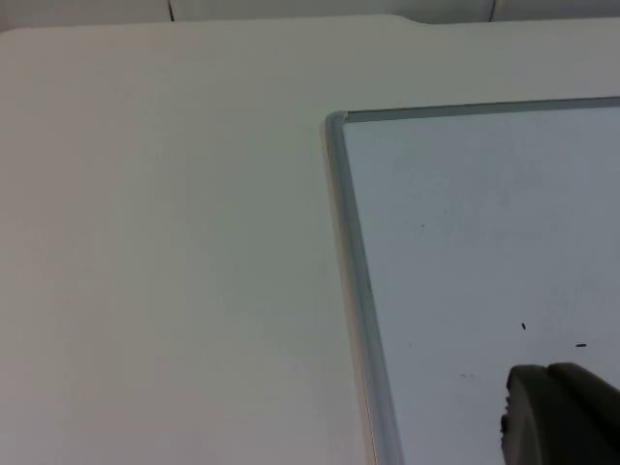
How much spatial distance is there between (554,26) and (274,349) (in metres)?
0.565

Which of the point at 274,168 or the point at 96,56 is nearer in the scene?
the point at 274,168

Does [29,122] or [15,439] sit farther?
[29,122]

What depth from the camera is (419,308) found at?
45.0 cm

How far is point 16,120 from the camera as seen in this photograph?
0.584 m

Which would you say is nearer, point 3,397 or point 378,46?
point 3,397

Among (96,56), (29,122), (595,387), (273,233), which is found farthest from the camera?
(96,56)

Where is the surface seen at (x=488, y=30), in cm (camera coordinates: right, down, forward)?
(21.2, -25.8, 72.8)

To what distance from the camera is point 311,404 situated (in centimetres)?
39.9

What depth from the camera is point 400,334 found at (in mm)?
435

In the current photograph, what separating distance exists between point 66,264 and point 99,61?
0.288m

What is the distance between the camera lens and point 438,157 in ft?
1.854

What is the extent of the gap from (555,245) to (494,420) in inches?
6.82

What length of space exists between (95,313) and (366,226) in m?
0.226

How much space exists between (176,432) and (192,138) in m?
0.296

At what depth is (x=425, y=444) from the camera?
383 millimetres

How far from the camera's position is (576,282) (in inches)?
18.53

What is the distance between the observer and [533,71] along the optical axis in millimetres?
671

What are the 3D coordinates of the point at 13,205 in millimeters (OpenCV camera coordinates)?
(-255, -32, 508)

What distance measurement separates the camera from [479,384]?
0.411 meters

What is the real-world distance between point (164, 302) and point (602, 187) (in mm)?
398

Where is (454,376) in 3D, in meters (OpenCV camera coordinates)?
(0.098, 0.093, 0.414)

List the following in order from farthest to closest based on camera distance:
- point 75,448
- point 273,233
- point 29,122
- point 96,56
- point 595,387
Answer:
1. point 96,56
2. point 29,122
3. point 273,233
4. point 75,448
5. point 595,387
